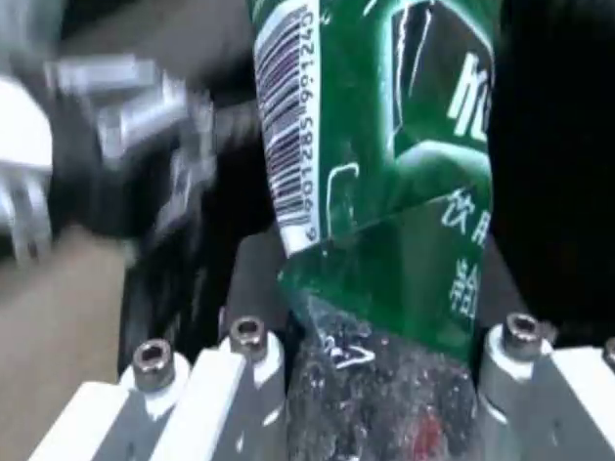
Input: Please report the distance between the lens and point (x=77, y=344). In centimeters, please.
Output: 58.7 cm.
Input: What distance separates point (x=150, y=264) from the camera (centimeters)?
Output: 22.8 cm.
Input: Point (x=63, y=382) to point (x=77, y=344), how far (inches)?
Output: 1.5 in.
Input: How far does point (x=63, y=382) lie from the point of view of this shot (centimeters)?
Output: 56.4 cm.
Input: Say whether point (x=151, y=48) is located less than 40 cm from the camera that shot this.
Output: No.
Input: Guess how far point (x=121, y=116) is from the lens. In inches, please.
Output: 8.0 in.
